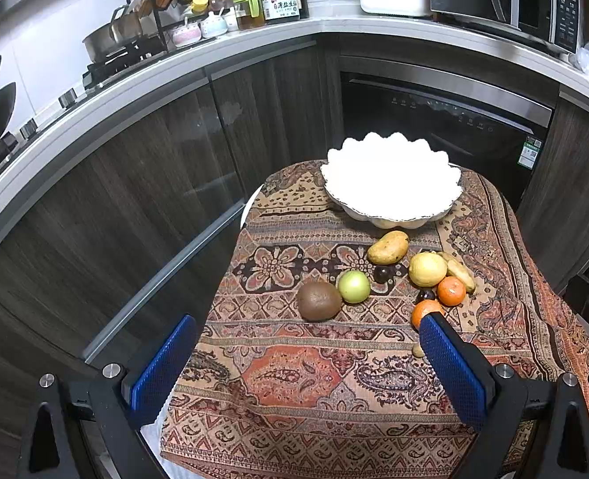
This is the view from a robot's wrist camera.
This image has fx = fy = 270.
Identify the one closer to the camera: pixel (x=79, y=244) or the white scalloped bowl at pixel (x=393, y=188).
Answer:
Pixel (x=79, y=244)
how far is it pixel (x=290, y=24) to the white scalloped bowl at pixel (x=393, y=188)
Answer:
46.5 cm
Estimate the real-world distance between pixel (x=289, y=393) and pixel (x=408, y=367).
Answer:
16.5 cm
